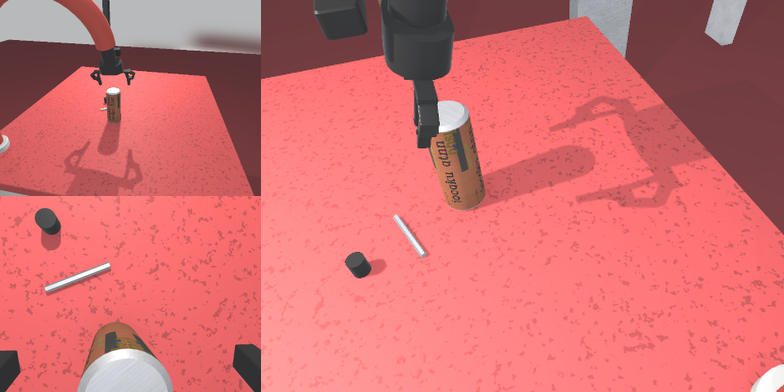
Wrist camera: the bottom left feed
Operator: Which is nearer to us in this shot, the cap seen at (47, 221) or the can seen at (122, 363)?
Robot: The can.
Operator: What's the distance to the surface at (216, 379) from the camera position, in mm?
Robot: 257 millimeters.
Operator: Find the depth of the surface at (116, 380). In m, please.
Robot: 0.110 meters.
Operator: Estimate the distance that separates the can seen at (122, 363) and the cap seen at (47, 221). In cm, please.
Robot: 17.2 centimeters.
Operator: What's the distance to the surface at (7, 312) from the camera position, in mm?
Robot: 231 millimeters.
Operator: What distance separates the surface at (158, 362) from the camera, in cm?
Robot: 11.7 centimeters.
